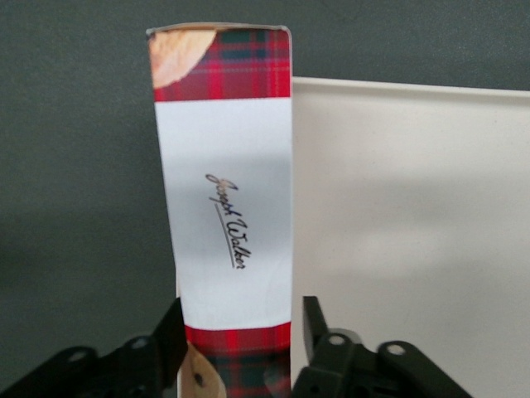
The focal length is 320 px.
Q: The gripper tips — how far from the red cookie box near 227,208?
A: Roughly 6.6 centimetres.
